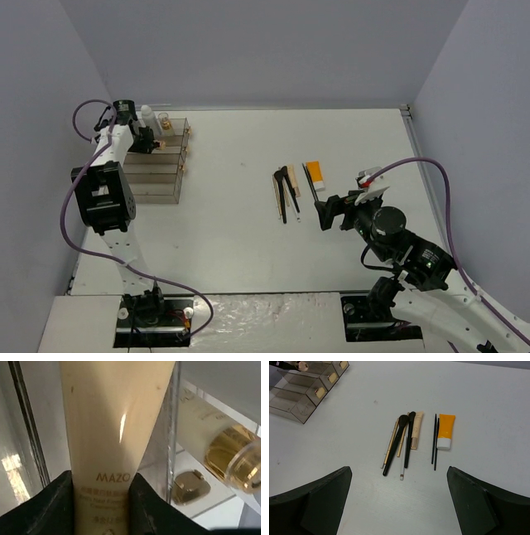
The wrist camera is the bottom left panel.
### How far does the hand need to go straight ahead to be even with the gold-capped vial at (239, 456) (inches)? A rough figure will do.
approx. 1 inch

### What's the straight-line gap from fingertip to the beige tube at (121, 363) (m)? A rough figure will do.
approx. 0.07 metres

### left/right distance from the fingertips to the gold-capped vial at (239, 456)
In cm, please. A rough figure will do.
right: 8 centimetres

